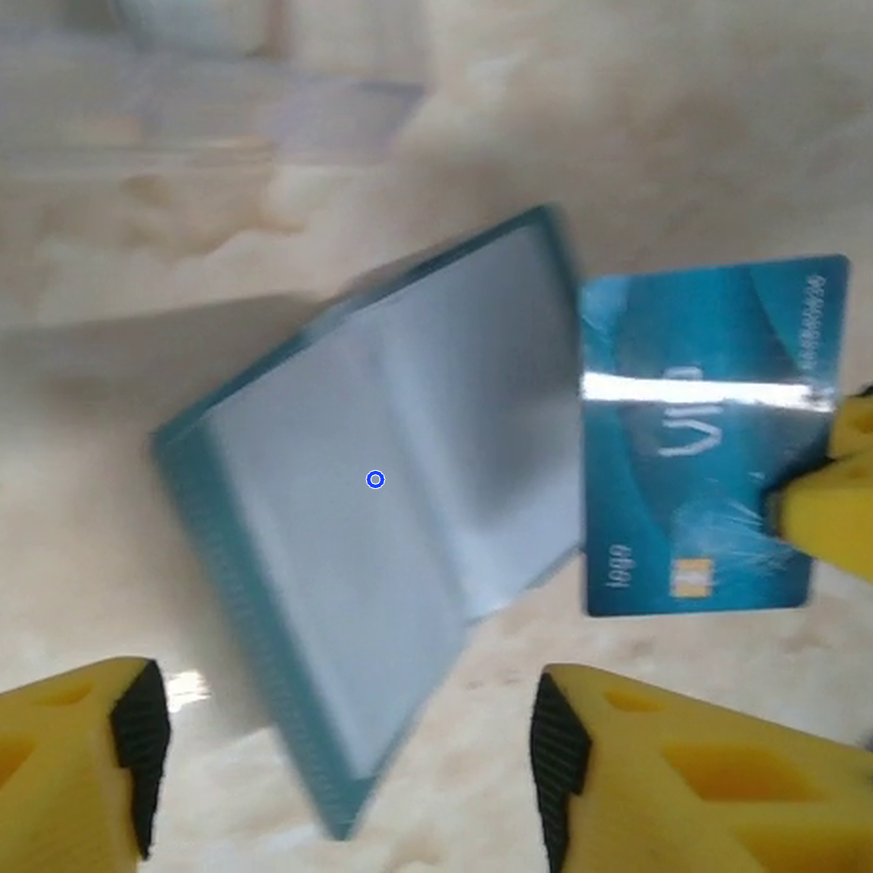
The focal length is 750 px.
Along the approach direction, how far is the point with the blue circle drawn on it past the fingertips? 9.5 centimetres
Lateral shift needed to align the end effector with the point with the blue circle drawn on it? right by 0.7 centimetres
